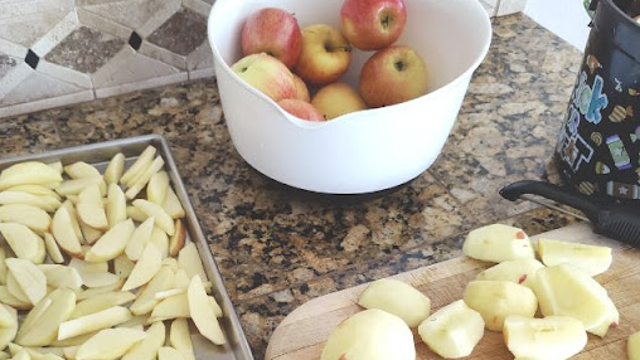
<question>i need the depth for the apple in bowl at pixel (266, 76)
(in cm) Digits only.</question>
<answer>99.5</answer>
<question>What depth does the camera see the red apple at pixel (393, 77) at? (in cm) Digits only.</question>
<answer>105.4</answer>
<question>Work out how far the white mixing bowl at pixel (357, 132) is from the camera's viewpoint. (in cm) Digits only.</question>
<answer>93.8</answer>
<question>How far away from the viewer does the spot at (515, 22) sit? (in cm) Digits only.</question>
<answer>136.1</answer>
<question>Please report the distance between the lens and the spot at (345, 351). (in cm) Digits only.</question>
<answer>85.9</answer>
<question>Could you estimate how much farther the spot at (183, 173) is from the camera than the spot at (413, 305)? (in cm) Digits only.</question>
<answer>17.8</answer>
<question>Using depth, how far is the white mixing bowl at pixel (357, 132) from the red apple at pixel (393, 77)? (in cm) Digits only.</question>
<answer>14.4</answer>
